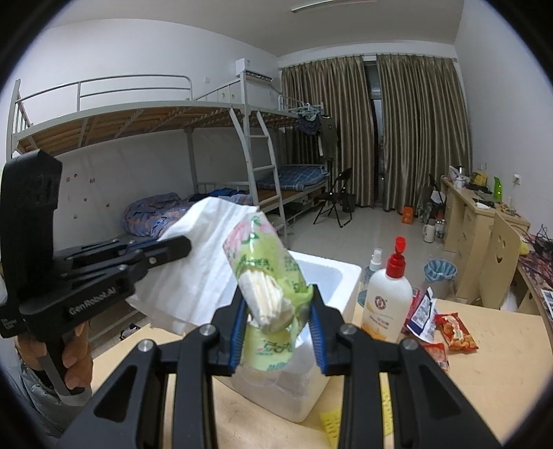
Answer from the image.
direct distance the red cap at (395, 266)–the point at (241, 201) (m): 1.536
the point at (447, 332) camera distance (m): 0.256
